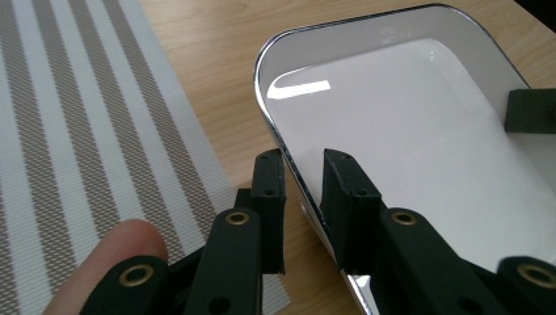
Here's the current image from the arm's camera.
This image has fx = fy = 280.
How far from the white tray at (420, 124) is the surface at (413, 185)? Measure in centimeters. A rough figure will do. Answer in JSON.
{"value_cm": 4}
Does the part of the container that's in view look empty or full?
It looks empty.
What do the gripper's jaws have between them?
The shiny rim of a white tray is between the jaws.
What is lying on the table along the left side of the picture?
It is a woven placemat with grey-brown and white stripes.
